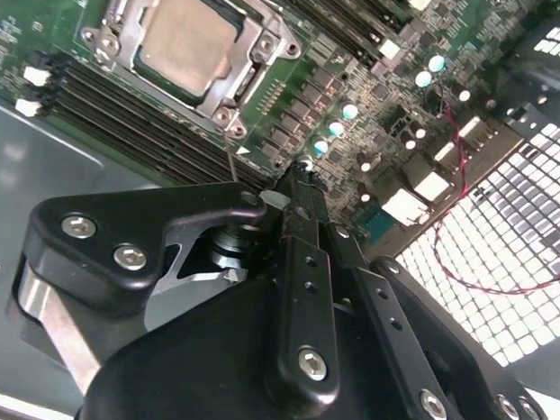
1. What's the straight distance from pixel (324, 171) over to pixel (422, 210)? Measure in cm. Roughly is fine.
roughly 6 cm
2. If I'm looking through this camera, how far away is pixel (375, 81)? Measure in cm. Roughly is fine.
roughly 20 cm
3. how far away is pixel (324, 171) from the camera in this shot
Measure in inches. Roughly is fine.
roughly 9 in
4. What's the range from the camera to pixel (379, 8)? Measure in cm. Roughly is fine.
roughly 17 cm
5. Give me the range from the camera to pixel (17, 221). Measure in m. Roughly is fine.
roughly 0.16 m
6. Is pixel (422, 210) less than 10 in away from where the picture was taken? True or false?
true
